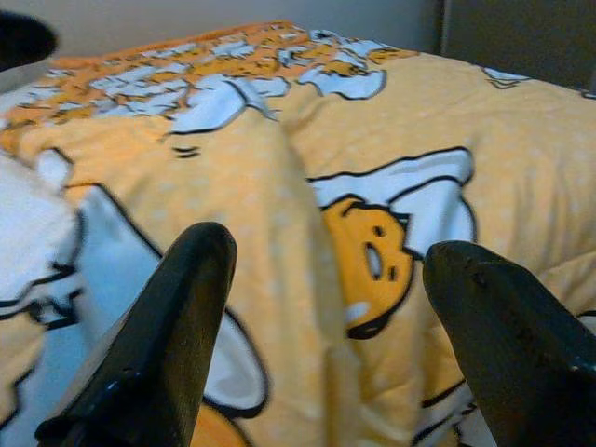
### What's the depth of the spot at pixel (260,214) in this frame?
26.9 cm

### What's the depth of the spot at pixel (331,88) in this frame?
55.0 cm

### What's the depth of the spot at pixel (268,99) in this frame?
57.3 cm

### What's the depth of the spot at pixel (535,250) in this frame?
32.2 cm

